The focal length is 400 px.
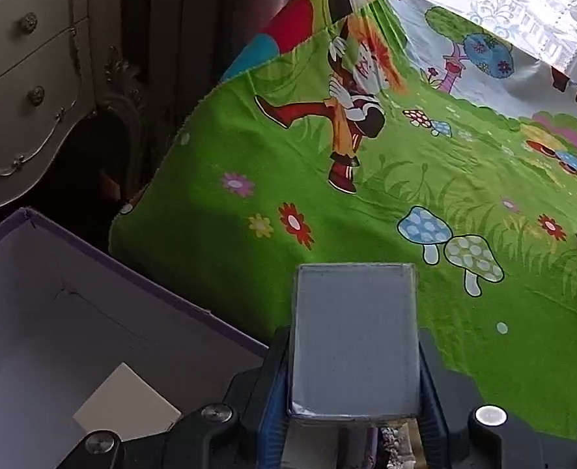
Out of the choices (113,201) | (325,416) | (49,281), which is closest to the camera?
(325,416)

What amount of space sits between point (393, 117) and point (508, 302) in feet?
0.801

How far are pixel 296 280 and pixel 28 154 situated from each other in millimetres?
559

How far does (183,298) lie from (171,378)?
0.296 ft

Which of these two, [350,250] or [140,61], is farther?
[140,61]

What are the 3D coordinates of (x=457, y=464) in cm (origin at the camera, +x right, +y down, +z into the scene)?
(3.0, 4.3, 6.0)

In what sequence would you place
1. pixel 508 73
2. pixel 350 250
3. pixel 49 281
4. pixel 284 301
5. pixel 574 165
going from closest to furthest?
pixel 284 301, pixel 350 250, pixel 49 281, pixel 574 165, pixel 508 73

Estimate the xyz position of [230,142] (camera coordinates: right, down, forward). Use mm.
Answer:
(-44, -67, 290)

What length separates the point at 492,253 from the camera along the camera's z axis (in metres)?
0.318

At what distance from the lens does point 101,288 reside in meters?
0.292

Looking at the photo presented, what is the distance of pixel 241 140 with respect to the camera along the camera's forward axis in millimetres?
295

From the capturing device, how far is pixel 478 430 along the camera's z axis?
65 millimetres

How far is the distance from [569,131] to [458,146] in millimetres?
288

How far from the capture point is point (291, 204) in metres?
0.291

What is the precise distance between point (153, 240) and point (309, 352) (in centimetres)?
20.2

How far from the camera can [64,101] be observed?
0.529 meters

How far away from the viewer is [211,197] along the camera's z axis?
268 mm

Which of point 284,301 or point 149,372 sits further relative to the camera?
point 149,372

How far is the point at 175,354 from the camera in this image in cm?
29.8

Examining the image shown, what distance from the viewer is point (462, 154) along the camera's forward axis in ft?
1.351

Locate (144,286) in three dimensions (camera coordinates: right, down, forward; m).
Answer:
(-0.095, 0.033, 0.250)

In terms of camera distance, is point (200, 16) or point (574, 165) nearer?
point (574, 165)

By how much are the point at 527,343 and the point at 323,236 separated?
0.183m
